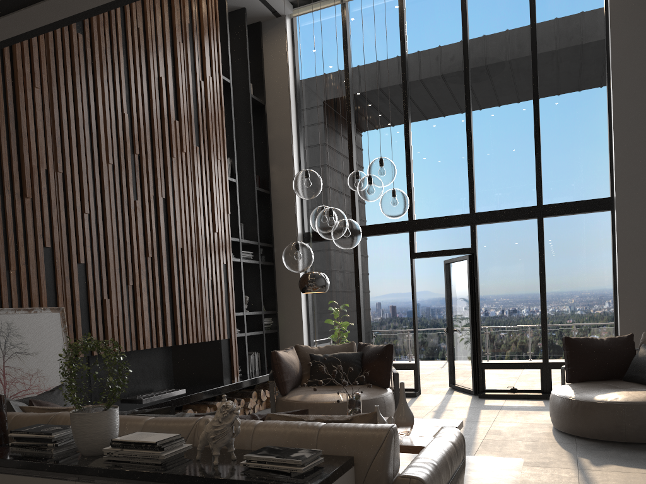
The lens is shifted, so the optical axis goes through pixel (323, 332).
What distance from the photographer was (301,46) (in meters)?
8.49

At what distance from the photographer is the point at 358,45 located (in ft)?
26.7

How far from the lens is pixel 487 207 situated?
753cm

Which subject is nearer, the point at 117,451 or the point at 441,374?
the point at 117,451

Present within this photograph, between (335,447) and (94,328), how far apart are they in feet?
11.4

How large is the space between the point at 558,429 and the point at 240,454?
158 inches

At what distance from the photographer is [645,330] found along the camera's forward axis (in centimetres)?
663

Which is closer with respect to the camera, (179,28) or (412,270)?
(179,28)

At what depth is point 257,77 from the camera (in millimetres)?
8471

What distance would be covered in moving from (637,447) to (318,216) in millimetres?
3339

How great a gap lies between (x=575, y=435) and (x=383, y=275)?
3.77 meters

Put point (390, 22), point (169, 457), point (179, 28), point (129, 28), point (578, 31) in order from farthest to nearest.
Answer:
1. point (390, 22)
2. point (578, 31)
3. point (179, 28)
4. point (129, 28)
5. point (169, 457)

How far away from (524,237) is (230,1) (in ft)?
17.4

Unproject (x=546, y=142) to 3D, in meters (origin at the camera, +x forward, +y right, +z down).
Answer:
(7.19, 2.91, -2.46)

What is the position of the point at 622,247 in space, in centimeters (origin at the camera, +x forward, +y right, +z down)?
(668, 362, -102)

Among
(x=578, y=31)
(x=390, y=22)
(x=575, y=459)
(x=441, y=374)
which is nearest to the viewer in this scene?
(x=575, y=459)

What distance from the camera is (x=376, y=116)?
808 cm

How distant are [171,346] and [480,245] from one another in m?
4.33

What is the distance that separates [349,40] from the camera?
8.15 meters

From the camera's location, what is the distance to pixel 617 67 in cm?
658

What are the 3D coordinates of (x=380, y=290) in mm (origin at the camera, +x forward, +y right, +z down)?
(8214, 849, -619)

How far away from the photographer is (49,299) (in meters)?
4.64

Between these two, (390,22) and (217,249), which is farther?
(390,22)
